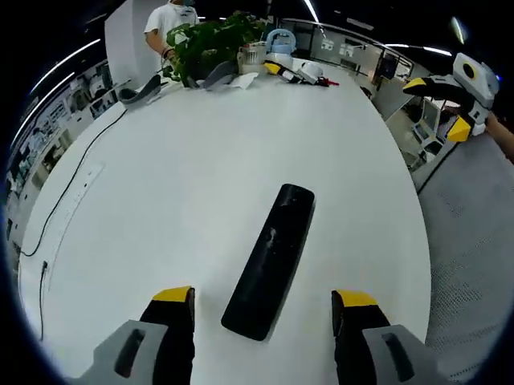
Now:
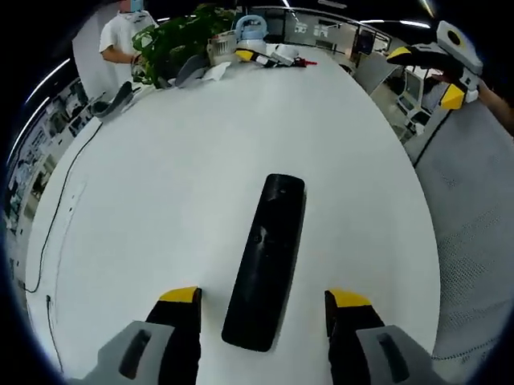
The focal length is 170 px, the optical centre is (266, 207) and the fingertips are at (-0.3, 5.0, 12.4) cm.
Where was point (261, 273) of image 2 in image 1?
[266, 268]
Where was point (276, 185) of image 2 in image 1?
[289, 194]
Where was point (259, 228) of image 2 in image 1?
[270, 229]
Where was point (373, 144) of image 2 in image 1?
[381, 168]
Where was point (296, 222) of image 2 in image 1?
[303, 227]
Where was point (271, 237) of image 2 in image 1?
[279, 238]
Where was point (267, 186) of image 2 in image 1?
[280, 194]
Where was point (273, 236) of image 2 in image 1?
[281, 236]
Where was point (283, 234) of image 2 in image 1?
[290, 236]
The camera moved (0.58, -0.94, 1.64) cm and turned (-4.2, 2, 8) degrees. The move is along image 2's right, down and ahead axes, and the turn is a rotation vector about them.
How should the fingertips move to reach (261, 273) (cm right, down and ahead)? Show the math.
In image 1: (266, 268)
Lens distortion: small
Without the rotation = (266, 268) rotated by (4.2, -2, -8) degrees = (268, 254)
Shift in y = 254 − 273 = -19 px
Pixels from centre = 254 − 207 = 47 px
Depth = (focal length × move down − pixels from centre × move ahead) / shift = (170 × (-0.94) − 47 × 1.64) / (-19) = (-159.8 − 77.08) / (-19) = -236.88 / (-19) = 12.5 cm
Right of the camera ≈ -0.4 cm
Down from the camera ≈ 5.1 cm
From the fingertips = (right, down, depth) − fingertips = (-0.4, 5.1, 12.5) − (-0.3, 5.0, 12.4) = (-0.1, 0.1, 0.1) cm
Would closing now pinch that exact spot? yes
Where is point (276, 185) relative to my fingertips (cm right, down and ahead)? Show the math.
In image 1: (289, 194)
Lens distortion: small
Without the rotation = (289, 194) rotated by (4.2, -2, -8) degrees = (280, 179)
Shift in y = 179 − 185 = -6 px, too small to triangulate
Estimated depth ≈ 15.2 cm
Right of the camera = (x − centre x) × depth / focal length = (276 − 266) × 15.2 / 170 = 0.9 cm
Down from the camera = (y − centre y) × depth / focal length = (185 − 207) × 15.2 / 170 = -2.0 cm
From the fingertips = (right, down, depth) − fingertips = (0.9, -2.0, 15.2) − (-0.3, 5.0, 12.4) = (1.2, -7.0, 2.8) cm
Would closing now pinch that exact spot? no
